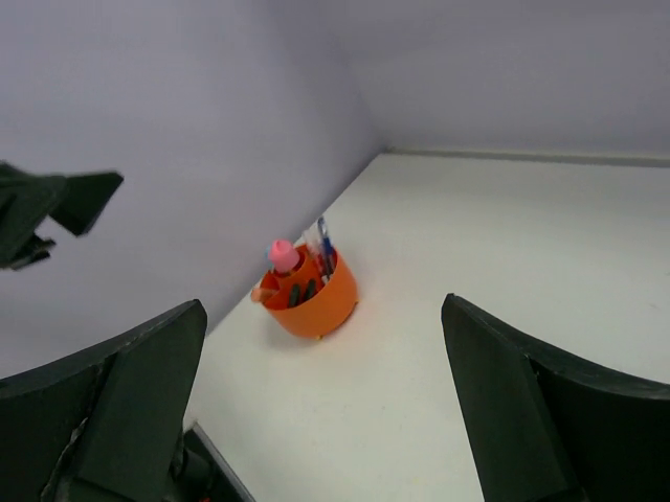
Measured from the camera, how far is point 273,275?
0.66 metres

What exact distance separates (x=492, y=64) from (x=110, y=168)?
66.7 centimetres

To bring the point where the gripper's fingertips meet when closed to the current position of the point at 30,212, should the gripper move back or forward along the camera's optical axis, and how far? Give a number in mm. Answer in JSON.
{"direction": "forward", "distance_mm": 145}

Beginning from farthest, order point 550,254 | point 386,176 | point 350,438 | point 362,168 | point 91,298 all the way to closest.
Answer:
point 362,168, point 386,176, point 91,298, point 550,254, point 350,438

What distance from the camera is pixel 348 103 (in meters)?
0.94

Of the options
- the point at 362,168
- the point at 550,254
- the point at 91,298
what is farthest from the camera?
the point at 362,168

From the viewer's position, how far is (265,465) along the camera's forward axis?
55.4 centimetres

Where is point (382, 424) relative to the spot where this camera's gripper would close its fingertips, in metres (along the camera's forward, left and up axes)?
(0.369, -0.062, -0.194)

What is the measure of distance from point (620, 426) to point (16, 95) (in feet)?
2.49

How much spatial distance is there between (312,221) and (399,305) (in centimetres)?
38.0

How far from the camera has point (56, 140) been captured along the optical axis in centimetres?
62.1

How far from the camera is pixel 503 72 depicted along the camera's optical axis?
2.295 ft

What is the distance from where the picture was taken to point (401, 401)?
527 mm

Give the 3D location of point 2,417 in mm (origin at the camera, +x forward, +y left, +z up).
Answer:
(60, 49, -24)

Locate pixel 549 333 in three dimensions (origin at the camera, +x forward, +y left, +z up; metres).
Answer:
(0.498, -0.257, -0.096)

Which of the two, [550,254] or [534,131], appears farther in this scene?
[534,131]

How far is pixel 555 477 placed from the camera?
73 mm

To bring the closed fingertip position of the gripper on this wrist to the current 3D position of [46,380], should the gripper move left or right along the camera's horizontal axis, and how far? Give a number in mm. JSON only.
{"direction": "left", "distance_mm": 50}

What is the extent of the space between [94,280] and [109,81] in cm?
32.9

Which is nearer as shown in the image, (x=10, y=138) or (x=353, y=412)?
(x=353, y=412)

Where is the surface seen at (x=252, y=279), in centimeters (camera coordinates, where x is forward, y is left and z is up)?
(89.1, 18.1, -5.5)

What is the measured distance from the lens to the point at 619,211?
1.883 ft

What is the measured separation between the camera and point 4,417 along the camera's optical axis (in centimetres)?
6.0

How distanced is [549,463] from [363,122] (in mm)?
973

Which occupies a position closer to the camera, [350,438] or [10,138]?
[350,438]

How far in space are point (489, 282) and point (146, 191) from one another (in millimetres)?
587

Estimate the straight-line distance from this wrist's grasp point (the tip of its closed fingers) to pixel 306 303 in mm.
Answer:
464
